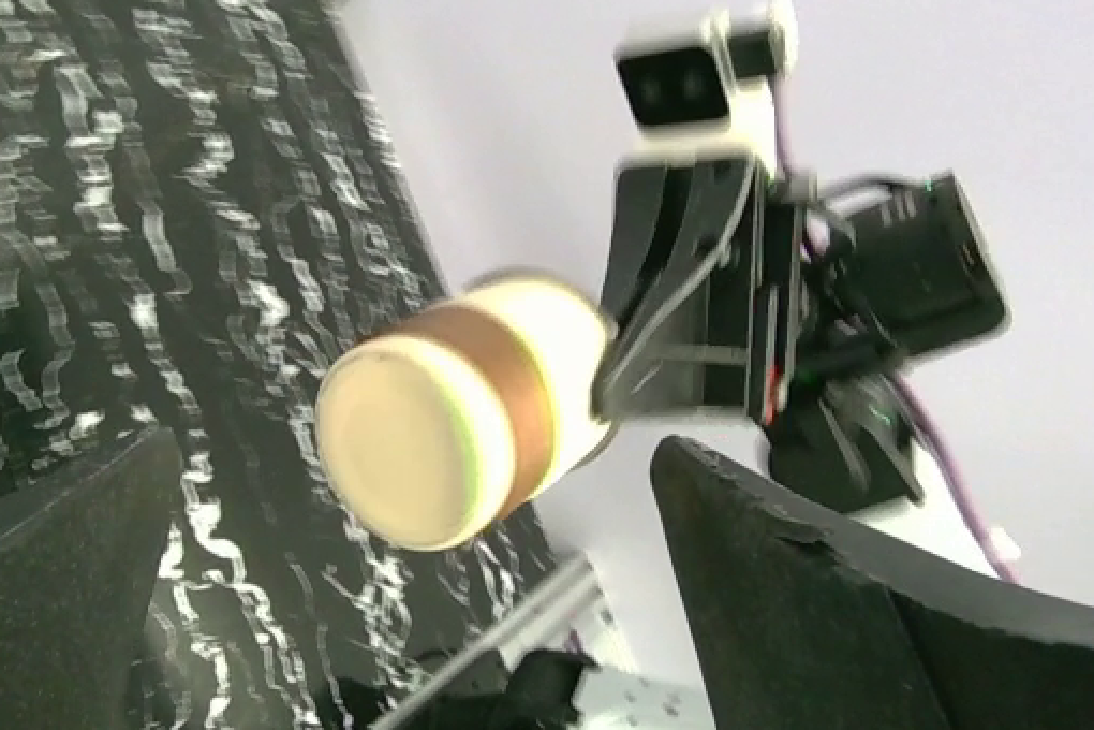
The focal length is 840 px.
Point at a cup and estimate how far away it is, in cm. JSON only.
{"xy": [453, 415], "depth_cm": 22.6}
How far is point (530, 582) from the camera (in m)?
0.86
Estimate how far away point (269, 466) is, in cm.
66.2
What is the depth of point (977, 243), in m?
0.34
